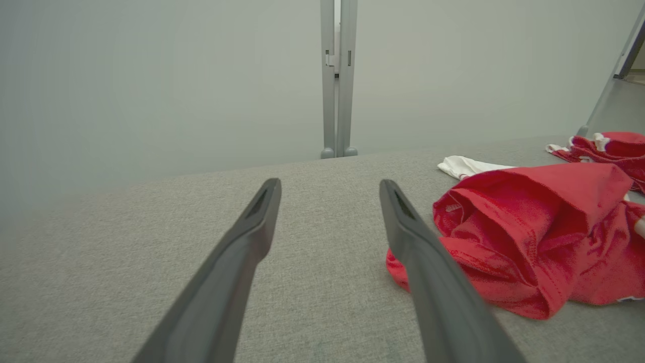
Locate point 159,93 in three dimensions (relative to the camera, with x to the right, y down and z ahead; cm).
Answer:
(-38.1, -19.0, 56.9)

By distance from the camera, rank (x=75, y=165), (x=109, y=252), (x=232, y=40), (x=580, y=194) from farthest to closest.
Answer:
1. (x=75, y=165)
2. (x=232, y=40)
3. (x=109, y=252)
4. (x=580, y=194)

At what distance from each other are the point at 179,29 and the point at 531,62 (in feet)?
3.057

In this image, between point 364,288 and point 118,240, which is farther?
point 118,240

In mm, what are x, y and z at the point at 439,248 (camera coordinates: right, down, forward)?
(35, 23, 73)

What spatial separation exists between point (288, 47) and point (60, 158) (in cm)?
64.0

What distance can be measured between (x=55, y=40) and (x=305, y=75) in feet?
1.740

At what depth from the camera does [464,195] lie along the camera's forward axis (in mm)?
208

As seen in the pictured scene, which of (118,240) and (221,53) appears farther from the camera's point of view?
(221,53)

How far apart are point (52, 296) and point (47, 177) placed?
0.642 m

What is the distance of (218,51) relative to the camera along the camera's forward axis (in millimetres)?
549

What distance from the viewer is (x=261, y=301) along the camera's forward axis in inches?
7.68

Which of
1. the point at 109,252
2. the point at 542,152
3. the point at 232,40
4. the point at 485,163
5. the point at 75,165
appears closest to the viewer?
the point at 109,252

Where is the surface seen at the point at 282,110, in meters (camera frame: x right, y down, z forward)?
(-0.105, -0.167, 0.646)

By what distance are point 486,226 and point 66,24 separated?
78.4cm

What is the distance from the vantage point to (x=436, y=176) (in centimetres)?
34.7

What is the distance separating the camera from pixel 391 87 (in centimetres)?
65.8

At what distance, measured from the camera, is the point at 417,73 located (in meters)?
0.650

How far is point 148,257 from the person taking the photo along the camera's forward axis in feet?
0.770

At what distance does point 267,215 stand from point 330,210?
0.204 m

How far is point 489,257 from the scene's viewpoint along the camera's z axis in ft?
0.567

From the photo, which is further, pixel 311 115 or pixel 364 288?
pixel 311 115

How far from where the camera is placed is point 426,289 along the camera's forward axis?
67mm
